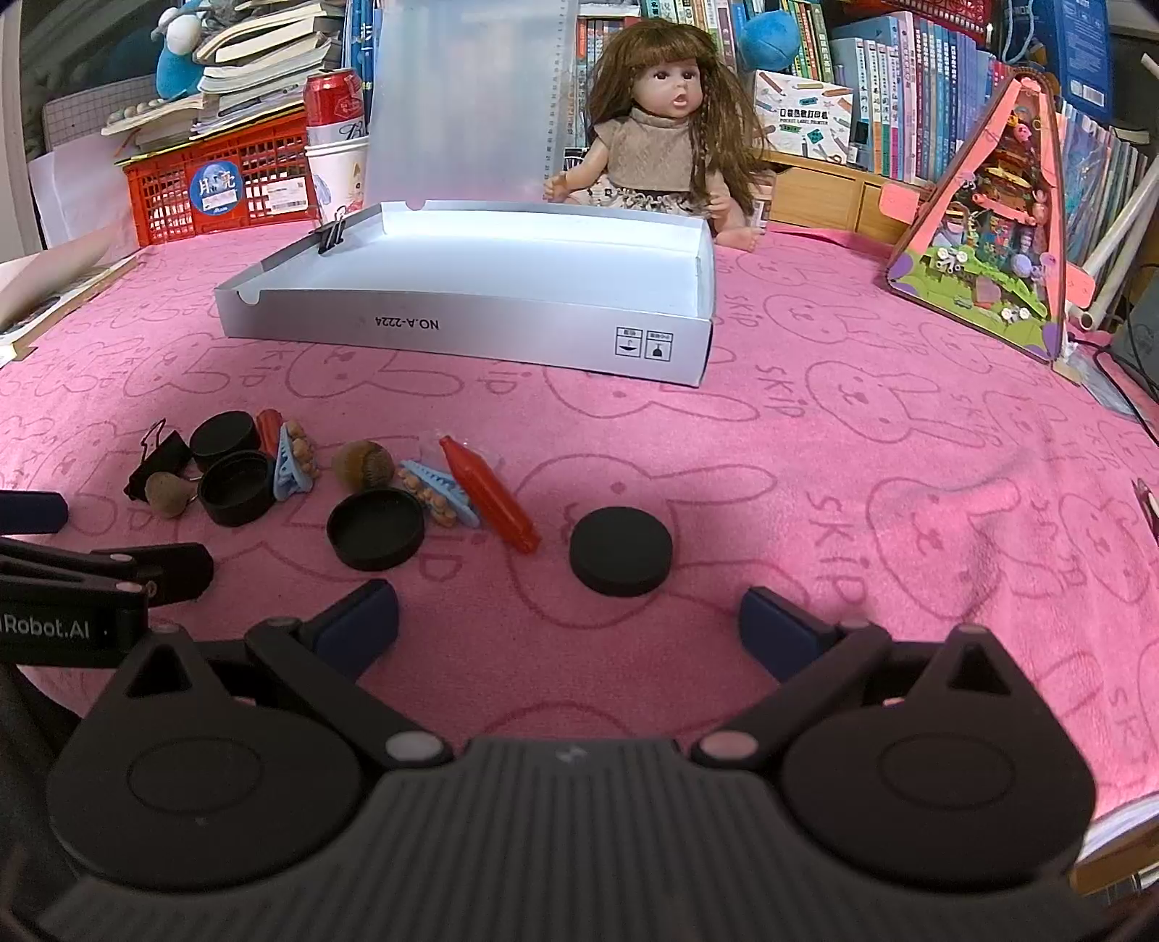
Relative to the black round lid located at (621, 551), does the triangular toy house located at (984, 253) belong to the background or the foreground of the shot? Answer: the background
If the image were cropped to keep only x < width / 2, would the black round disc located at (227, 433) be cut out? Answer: no
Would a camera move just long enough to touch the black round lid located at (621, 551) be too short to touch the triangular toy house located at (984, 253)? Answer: yes
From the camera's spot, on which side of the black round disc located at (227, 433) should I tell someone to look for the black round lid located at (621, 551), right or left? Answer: right
